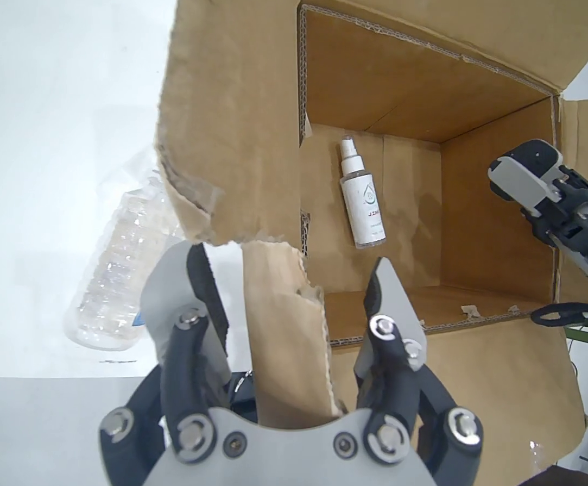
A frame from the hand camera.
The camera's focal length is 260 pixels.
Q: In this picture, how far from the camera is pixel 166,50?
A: 28.9 cm, roughly.
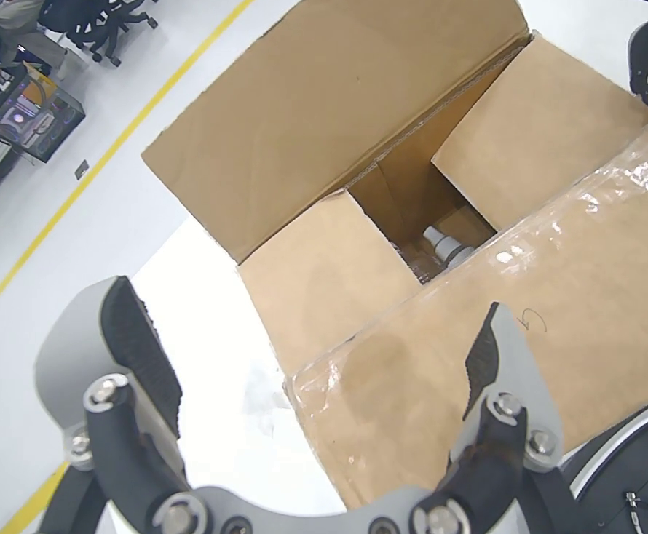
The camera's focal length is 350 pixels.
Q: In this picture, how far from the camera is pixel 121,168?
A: 188.5 cm, roughly.
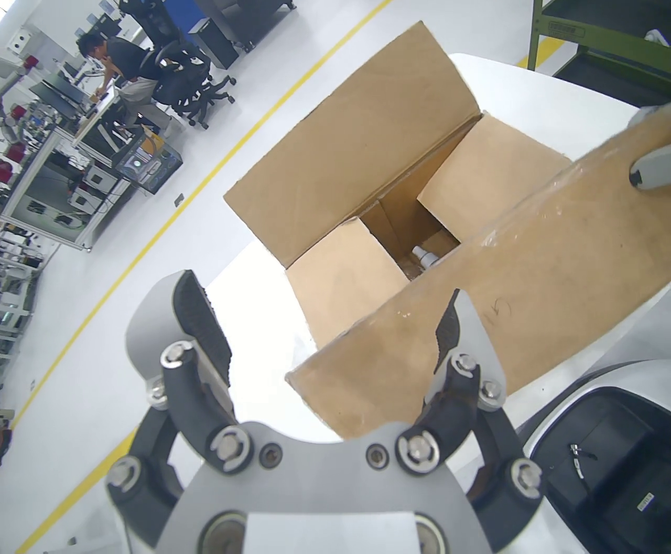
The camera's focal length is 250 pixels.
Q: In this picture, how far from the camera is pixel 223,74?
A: 275.6 cm, roughly.
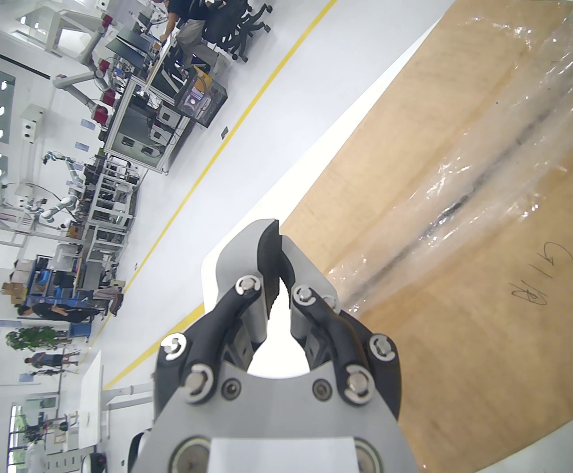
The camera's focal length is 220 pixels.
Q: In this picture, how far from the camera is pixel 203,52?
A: 260.2 cm, roughly.
